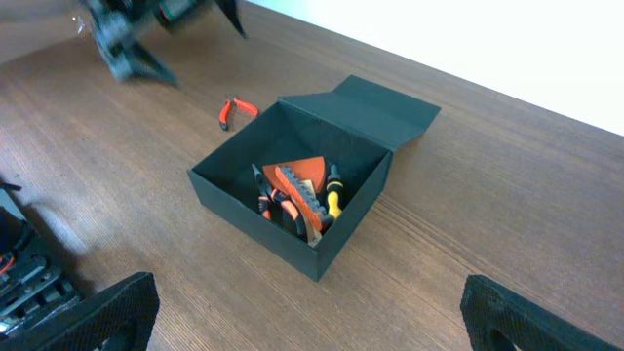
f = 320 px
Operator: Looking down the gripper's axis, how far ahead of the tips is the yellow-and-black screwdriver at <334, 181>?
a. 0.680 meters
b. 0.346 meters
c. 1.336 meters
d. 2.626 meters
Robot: b.
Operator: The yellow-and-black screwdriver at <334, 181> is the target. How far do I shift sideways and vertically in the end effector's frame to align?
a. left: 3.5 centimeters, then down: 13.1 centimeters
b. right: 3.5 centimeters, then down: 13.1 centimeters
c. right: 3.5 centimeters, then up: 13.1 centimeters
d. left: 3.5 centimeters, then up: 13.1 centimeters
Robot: b.
